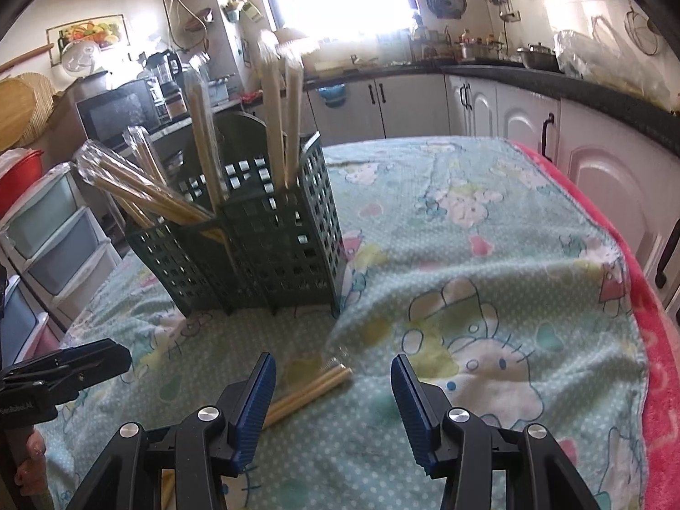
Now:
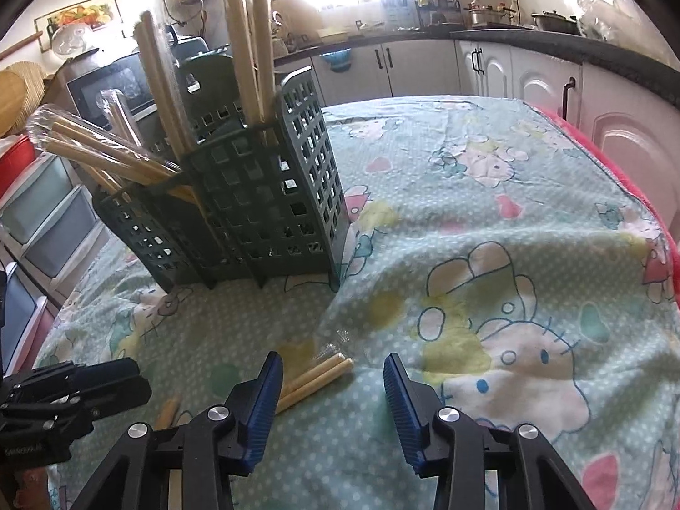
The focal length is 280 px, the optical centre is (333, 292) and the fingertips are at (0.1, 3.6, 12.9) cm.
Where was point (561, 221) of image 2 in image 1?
[525, 255]
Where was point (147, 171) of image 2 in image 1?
[183, 213]
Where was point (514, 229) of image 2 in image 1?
[482, 265]
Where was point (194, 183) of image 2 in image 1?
[225, 228]
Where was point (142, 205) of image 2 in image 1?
[175, 241]
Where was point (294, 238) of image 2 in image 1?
[305, 275]
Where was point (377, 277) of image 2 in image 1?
[370, 307]
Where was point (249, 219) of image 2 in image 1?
[269, 259]
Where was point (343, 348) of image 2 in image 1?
[344, 361]
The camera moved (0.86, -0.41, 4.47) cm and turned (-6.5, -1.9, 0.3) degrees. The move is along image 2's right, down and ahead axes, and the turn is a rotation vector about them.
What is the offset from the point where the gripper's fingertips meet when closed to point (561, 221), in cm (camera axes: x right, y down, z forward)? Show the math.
Same point in image 1: (525, 255)
Lens distortion: too large to triangulate
Estimated depth ≈ 15.8 cm
Right of the camera ≈ 17.6 cm
Down from the camera ≈ -5.5 cm
From the fingertips = (right, down, depth) − fingertips = (17.6, -5.5, 15.8) − (0.1, 3.6, 12.9) = (17.5, -9.1, 2.9) cm
Between the fingers? no
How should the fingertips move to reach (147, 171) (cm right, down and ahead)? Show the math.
Same point in image 1: (183, 213)
Lens distortion: too large to triangulate
Estimated depth ≈ 13.5 cm
Right of the camera ≈ -11.7 cm
Down from the camera ≈ -7.6 cm
From the fingertips = (right, down, depth) − fingertips = (-11.7, -7.6, 13.5) − (0.1, 3.6, 12.9) = (-11.8, -11.2, 0.6) cm
Between the fingers? no
